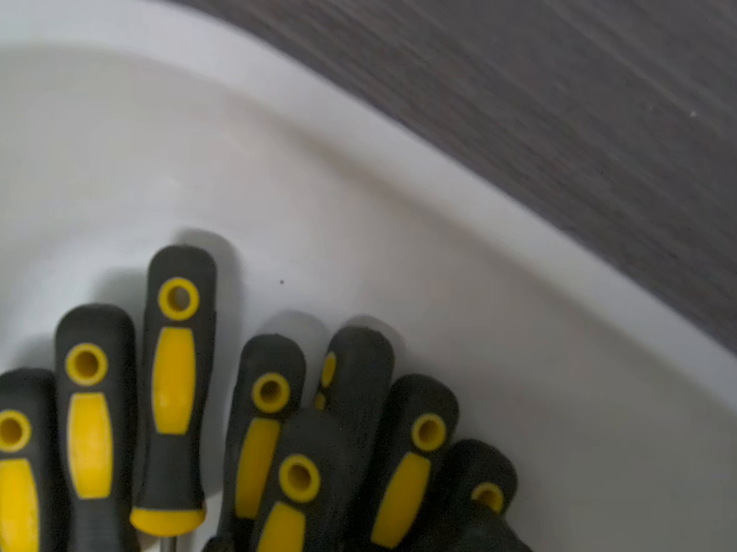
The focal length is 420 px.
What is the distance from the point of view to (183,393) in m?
0.083

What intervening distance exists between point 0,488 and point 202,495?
1.66 inches

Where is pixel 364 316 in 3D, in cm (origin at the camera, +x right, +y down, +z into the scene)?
(-0.2, 1.0, 10.4)

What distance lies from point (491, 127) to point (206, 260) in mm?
86

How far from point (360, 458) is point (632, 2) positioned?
142 mm

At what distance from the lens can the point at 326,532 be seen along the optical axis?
7.7 centimetres

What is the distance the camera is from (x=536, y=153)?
0.132 meters

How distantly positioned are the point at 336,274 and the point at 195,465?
0.052m

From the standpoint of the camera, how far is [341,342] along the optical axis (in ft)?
0.313

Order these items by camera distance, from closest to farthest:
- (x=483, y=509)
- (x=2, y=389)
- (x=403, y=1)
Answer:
(x=2, y=389) < (x=483, y=509) < (x=403, y=1)

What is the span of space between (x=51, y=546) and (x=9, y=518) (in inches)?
0.41

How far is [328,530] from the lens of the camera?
78 millimetres

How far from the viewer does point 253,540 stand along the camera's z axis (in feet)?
0.246

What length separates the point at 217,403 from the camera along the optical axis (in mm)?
96

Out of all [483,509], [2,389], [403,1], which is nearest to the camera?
[2,389]

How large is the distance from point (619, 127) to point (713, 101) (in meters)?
0.031

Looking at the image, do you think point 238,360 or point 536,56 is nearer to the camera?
point 238,360

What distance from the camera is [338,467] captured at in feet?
0.255

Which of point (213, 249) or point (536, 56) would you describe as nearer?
point (213, 249)

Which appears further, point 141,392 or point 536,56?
point 536,56

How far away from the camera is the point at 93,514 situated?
0.077 metres

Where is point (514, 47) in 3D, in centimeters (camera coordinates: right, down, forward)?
(3.8, -5.8, 13.1)

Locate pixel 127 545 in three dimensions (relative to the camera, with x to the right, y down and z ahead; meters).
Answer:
(-0.053, 0.056, 0.080)
